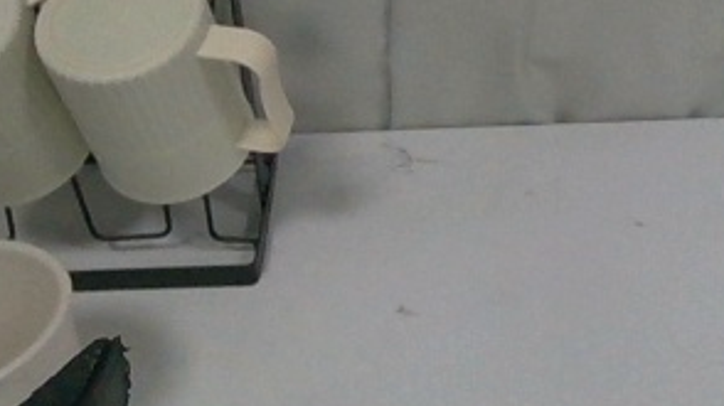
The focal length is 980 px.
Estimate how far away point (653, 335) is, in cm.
47.5
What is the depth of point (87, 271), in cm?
51.3
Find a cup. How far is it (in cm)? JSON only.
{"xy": [141, 62], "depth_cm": 40.9}
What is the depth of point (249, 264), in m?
0.510
